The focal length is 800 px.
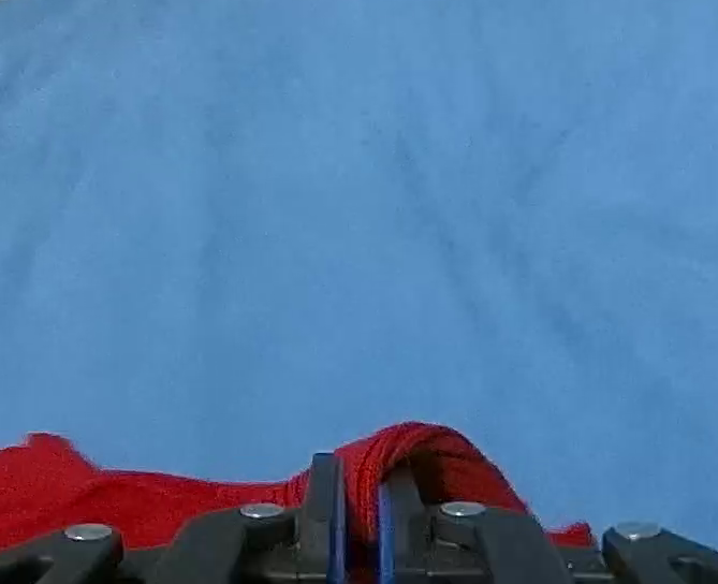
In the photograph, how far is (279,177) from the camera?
0.41m

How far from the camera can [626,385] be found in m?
0.26

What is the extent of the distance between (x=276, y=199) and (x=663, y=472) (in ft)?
0.78

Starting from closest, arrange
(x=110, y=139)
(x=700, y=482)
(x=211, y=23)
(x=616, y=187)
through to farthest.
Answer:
1. (x=700, y=482)
2. (x=616, y=187)
3. (x=110, y=139)
4. (x=211, y=23)

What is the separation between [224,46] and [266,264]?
0.922 feet

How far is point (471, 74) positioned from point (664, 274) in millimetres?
203

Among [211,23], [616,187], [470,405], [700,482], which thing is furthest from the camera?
[211,23]

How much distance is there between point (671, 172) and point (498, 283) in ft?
0.32

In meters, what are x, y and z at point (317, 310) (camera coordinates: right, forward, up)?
(-0.017, 0.325, -0.008)

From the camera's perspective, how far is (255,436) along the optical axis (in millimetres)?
282

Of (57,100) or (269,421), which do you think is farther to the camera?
(57,100)

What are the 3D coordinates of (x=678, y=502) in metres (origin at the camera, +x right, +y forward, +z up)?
(0.095, 0.218, -0.062)

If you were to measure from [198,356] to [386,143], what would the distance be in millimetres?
158

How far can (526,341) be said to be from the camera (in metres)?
0.28

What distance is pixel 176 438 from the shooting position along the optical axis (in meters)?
0.29

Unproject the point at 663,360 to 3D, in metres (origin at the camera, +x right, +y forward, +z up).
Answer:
(0.104, 0.260, -0.023)

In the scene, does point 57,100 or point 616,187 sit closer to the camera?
point 616,187

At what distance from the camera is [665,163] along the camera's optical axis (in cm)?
33.7

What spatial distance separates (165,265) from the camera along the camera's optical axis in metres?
0.38

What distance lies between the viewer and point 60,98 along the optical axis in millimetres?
590

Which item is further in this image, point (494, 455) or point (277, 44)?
point (277, 44)

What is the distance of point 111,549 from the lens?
86 mm

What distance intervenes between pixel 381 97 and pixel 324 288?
161mm
